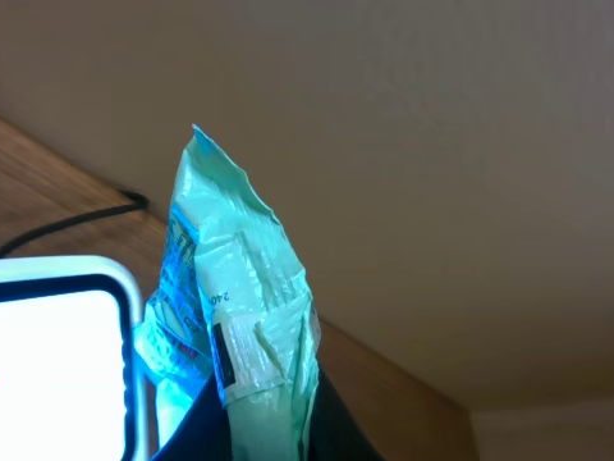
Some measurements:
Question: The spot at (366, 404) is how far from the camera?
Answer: about 18.6 in

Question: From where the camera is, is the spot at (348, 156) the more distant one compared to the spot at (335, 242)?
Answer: no

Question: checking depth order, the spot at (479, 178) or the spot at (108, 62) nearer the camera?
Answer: the spot at (108, 62)

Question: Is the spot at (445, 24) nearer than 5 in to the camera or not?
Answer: no

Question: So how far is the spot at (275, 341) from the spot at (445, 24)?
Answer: about 7.4 in

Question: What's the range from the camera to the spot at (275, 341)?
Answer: about 2.9 in

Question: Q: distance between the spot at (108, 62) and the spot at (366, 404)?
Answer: about 16.6 in

